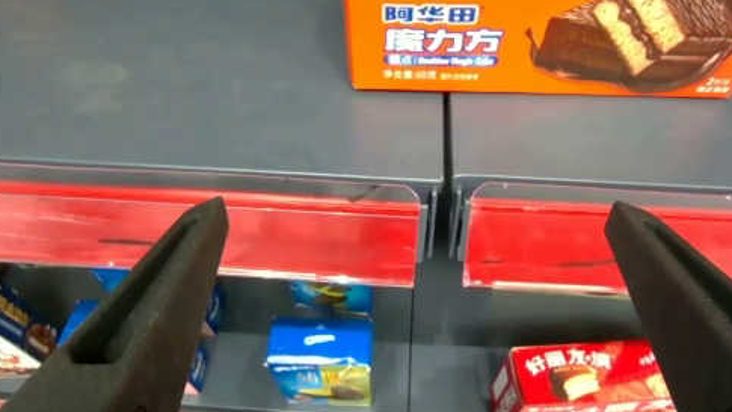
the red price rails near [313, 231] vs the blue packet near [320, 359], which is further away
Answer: The blue packet.
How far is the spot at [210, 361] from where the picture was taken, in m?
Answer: Approximately 0.580 m.
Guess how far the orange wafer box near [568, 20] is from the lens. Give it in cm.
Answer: Approximately 20.4 cm.
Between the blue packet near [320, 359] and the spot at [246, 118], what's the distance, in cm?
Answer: Approximately 29.0 cm.
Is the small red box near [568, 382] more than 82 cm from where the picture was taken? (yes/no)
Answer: No.
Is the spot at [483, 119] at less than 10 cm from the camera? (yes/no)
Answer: No.
